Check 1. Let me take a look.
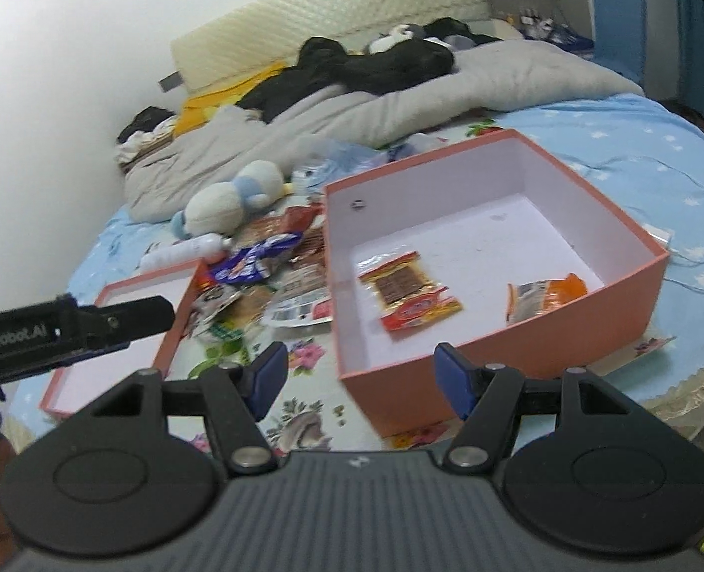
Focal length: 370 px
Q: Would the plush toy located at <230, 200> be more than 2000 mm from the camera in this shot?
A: No.
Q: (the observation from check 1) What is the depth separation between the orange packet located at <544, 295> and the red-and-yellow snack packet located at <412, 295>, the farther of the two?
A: 127 mm more distance.
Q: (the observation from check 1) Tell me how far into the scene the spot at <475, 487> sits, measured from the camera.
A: About 50 mm.
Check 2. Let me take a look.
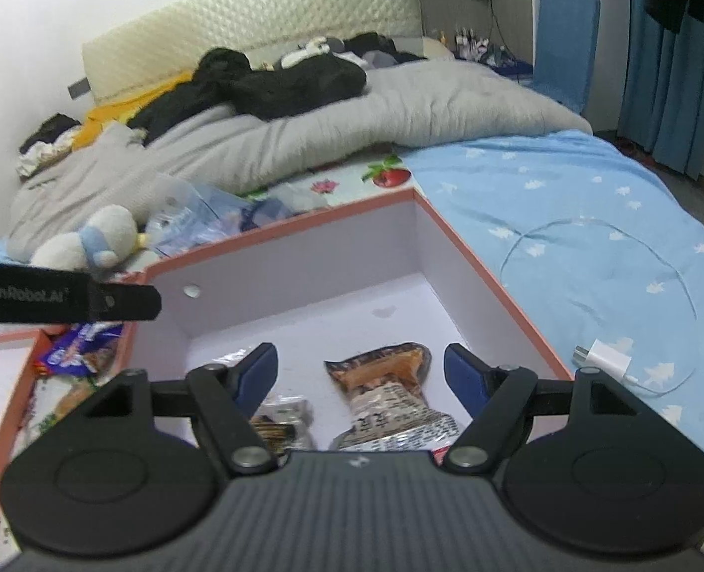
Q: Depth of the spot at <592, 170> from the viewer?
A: Around 567 mm.
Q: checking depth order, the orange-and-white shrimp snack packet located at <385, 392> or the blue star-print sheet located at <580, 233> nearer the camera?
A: Going with the orange-and-white shrimp snack packet.
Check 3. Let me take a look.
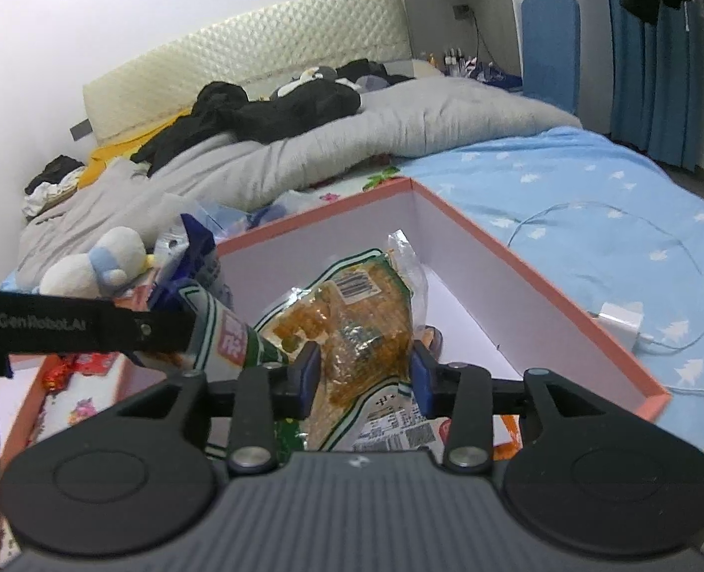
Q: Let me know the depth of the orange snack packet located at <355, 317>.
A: Close to 153 mm.
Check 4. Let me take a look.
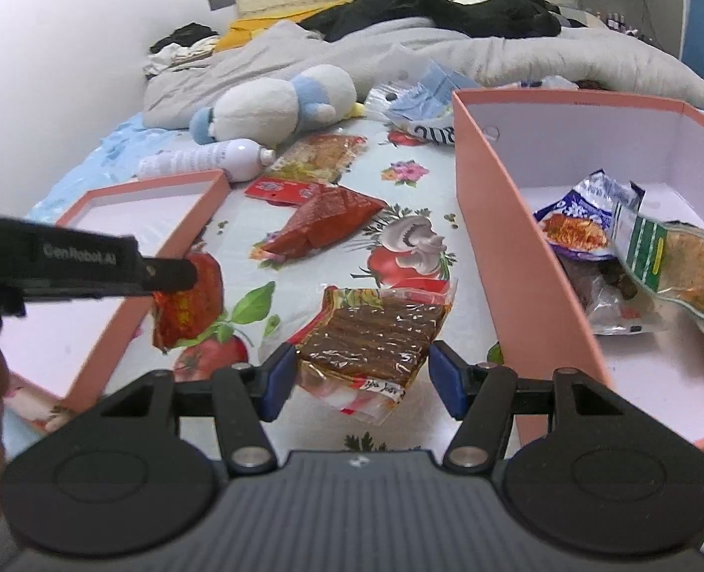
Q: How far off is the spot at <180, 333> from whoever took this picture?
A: Close to 208 mm.
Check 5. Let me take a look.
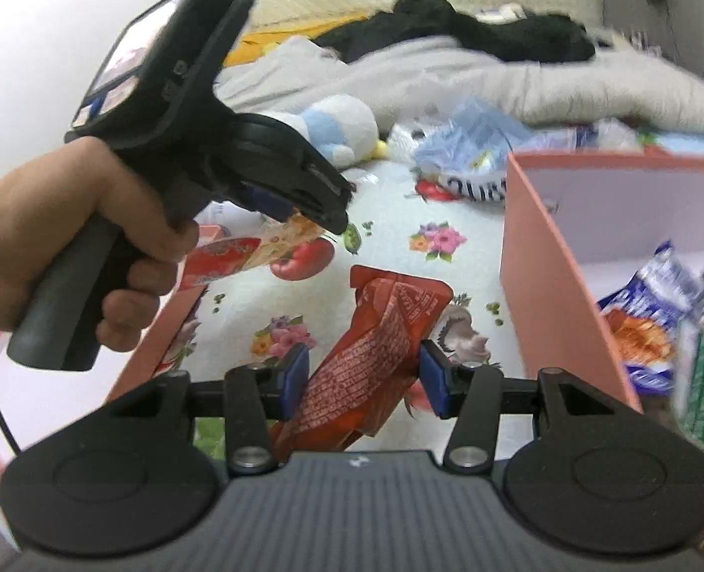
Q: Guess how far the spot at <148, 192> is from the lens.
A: Depth: 153 mm.
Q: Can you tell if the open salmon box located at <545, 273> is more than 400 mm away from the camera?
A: No.
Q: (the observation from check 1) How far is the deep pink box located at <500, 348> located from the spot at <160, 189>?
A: About 1090 mm, straight-line.
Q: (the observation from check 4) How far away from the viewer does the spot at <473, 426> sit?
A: Roughly 69 mm.
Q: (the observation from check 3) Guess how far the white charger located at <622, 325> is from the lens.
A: The camera is 264 mm from the white charger located at <622, 325>.
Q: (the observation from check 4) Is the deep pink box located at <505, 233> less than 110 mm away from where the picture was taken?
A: No.
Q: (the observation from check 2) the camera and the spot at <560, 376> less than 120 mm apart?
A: No.
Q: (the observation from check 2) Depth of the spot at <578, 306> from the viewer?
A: 365 mm from the camera.
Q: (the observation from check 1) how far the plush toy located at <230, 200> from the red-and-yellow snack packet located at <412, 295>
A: About 428 mm, straight-line.
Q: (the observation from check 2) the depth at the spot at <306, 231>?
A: Depth: 384 mm.
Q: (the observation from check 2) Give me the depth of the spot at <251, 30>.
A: I'd estimate 1469 mm.
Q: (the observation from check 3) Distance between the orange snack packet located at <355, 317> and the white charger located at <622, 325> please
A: 263 mm
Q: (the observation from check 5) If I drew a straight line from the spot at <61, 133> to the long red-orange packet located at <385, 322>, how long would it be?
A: Around 1640 mm.
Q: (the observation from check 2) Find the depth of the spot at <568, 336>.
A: About 341 mm.
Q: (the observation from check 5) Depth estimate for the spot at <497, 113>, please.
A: Depth: 435 mm.
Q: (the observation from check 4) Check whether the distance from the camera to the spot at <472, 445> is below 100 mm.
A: Yes.
